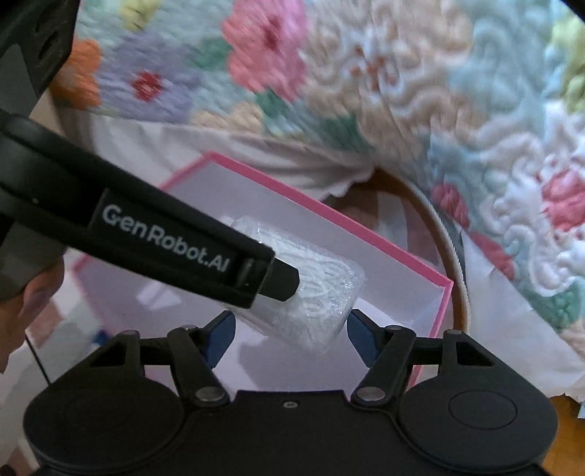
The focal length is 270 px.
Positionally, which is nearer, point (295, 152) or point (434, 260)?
point (434, 260)

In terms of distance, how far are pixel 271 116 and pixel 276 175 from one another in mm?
86

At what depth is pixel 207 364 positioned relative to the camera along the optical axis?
70 millimetres

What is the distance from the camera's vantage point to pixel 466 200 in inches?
6.66

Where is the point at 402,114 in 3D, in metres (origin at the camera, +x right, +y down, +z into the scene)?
(0.080, -0.098, 0.164)

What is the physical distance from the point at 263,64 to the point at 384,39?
0.17m

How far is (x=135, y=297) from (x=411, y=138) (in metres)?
0.33

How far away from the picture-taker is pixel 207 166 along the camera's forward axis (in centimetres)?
28.7

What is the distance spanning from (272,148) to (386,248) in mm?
187

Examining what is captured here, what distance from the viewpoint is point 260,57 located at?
0.24m

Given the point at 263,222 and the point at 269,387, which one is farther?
the point at 263,222

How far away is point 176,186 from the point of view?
0.873ft

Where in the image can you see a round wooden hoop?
(452, 258)

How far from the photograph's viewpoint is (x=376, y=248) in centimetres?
23.0

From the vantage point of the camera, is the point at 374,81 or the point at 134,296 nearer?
the point at 374,81

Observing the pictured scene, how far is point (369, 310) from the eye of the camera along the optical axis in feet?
0.89

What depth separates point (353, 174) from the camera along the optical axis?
11.64 inches

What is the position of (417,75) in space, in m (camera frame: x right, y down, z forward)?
(0.079, -0.110, 0.129)
